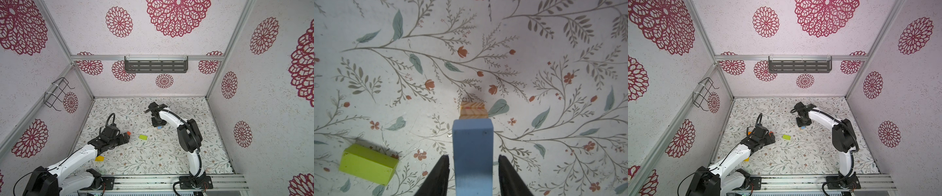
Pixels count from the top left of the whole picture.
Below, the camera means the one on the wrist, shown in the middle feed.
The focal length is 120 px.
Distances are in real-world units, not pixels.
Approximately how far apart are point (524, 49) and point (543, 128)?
10.4 centimetres

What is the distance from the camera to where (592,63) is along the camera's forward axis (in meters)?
0.144

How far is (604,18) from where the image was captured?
13.1 centimetres

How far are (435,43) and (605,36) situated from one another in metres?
0.199

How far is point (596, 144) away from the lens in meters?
0.173

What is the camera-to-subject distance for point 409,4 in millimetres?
125

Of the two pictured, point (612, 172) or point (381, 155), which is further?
point (612, 172)

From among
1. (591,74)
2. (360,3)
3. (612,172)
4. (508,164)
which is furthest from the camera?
(612,172)

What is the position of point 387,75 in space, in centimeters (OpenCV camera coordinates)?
(-9.8, -2.6, 14.2)

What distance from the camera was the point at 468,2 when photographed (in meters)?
0.125

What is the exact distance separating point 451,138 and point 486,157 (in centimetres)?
8.9

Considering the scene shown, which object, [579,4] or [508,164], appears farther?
[579,4]

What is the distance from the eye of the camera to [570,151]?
175 mm

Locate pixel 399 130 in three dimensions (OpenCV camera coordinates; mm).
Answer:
(-93, 39, 160)

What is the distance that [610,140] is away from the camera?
0.172 metres

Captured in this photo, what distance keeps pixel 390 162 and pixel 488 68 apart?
0.170m

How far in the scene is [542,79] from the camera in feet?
0.484
